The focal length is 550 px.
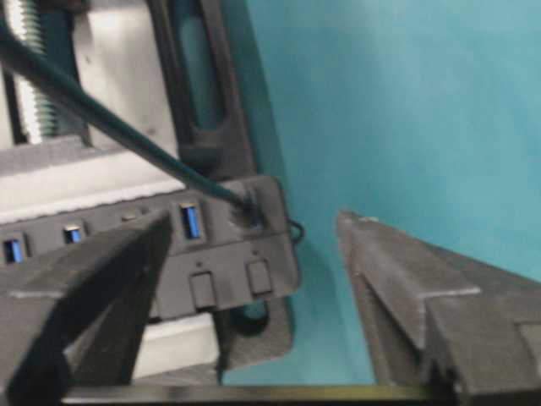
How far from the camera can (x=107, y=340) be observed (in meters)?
0.121

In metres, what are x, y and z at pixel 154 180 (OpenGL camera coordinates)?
(-0.041, 0.011, -0.198)

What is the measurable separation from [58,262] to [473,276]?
0.075 metres

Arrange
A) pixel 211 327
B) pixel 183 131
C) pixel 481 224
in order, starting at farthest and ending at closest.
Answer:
1. pixel 481 224
2. pixel 183 131
3. pixel 211 327

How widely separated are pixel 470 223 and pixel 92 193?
0.172 meters

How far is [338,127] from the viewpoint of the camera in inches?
10.30

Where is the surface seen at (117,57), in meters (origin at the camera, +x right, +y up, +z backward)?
(-0.062, 0.064, -0.230)

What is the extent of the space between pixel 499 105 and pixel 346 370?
14.7 centimetres

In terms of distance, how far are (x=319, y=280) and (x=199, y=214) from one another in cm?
8.0

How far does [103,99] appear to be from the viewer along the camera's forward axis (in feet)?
0.745

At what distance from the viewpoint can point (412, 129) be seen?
0.264 m

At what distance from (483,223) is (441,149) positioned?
1.60 inches

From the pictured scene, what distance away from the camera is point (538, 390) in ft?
0.227

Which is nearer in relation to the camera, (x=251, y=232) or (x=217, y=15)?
(x=251, y=232)

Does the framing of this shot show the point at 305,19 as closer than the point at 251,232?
No

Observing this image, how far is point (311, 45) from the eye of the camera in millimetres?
266

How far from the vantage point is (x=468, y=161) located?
0.865 ft

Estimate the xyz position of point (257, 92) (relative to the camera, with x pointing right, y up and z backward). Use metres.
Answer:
(-0.005, 0.056, -0.262)

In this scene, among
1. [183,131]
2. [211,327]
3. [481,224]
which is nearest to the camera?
[211,327]

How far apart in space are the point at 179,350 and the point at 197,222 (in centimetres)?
4.5

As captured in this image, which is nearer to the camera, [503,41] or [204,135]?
[204,135]

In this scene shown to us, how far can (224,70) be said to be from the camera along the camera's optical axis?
25.2 centimetres

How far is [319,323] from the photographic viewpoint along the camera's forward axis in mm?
250
